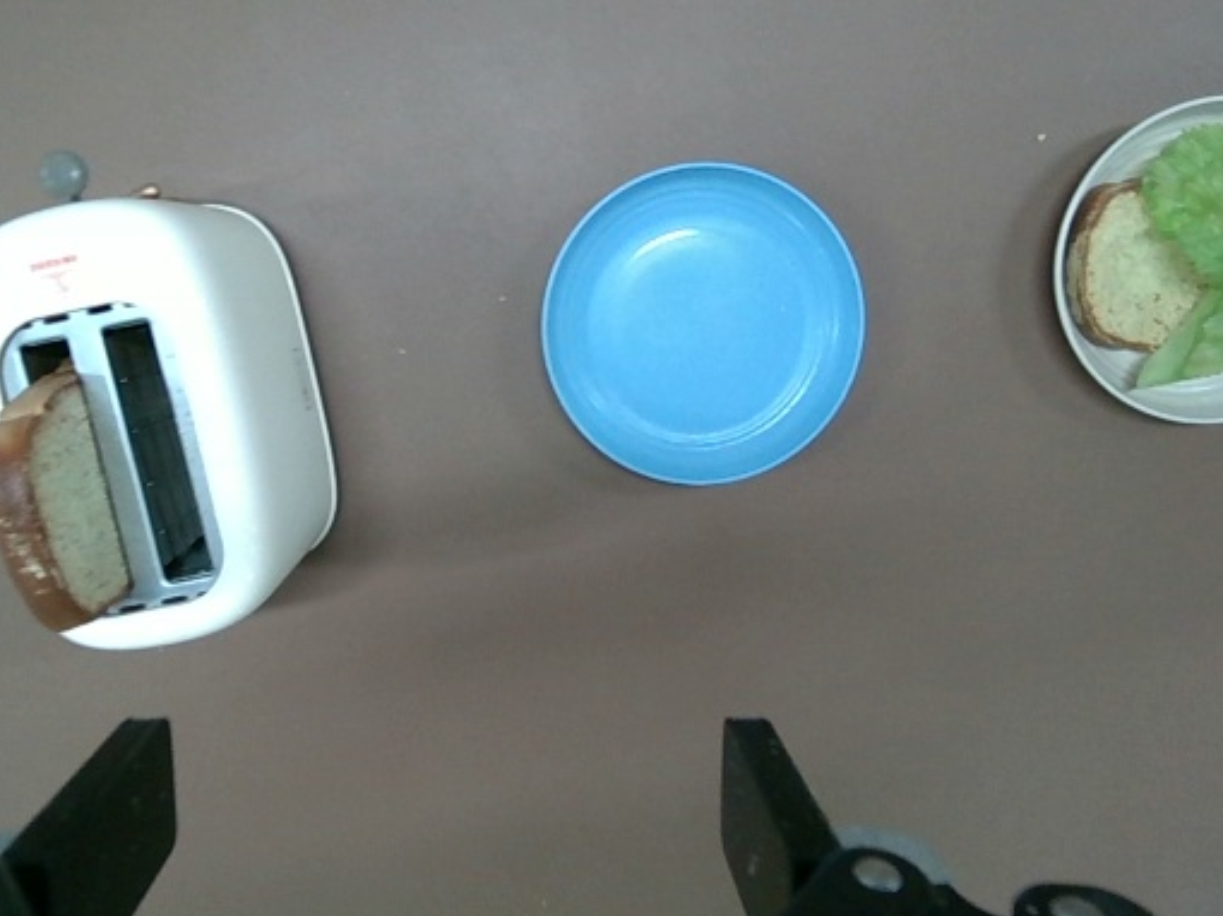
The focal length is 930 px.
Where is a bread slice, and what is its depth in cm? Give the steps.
Location: (46, 482)
Edges: (21, 395), (79, 623)
Span in the image = sqrt((79 - 21)**2 + (623 - 395)**2) = 235 px
True span ~ 10.4 cm
Distance from the camera = focal length * true span / span in the image = 930 * 10.4 / 235 = 41.2 cm
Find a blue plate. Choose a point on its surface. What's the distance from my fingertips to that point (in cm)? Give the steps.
Where the fingertips would meet: pixel (451, 738), depth ~ 16.4 cm
Blue plate: pixel (702, 328), depth ~ 59.4 cm
Ahead = object depth - fingertip depth = 59.4 - 16.4 = 43.0 cm
Right of the fingertips ~ 13.3 cm
Down from the fingertips ~ -9.9 cm
Distance = sqrt(ahead**2 + right**2 + down**2) = sqrt(43.0**2 + 13.3**2 + (-9.9)**2) = 46.1 cm
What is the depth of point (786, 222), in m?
0.576
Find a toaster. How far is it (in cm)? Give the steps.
Location: (169, 301)
Edges: (97, 200), (206, 634)
Span in the image = sqrt((206 - 97)**2 + (634 - 200)**2) = 447 px
True span ~ 21.7 cm
Distance from the camera = focal length * true span / span in the image = 930 * 21.7 / 447 = 45.1 cm
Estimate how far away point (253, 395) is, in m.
0.473
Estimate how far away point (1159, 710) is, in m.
0.624
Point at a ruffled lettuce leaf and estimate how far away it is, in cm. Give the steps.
Location: (1209, 181)
Edges: (1204, 377), (1207, 127)
Span in the image = sqrt((1207 - 1204)**2 + (377 - 127)**2) = 250 px
True span ~ 15.3 cm
Distance from the camera = focal length * true span / span in the image = 930 * 15.3 / 250 = 56.9 cm
